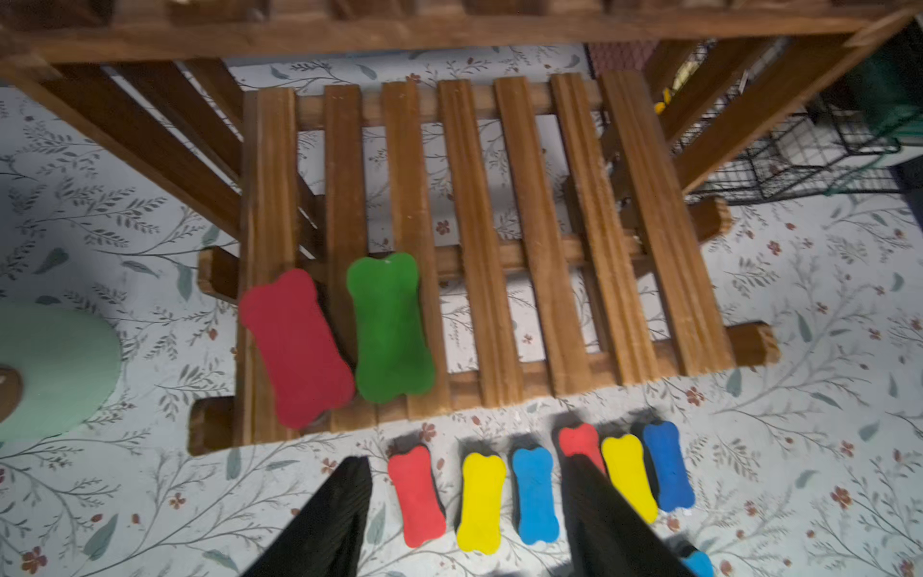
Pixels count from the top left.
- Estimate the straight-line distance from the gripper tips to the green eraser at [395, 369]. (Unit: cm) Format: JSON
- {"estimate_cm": 7.2}
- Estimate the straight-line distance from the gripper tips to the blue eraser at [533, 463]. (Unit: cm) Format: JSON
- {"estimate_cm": 22.9}
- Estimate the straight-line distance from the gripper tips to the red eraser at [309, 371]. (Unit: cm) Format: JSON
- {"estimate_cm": 9.6}
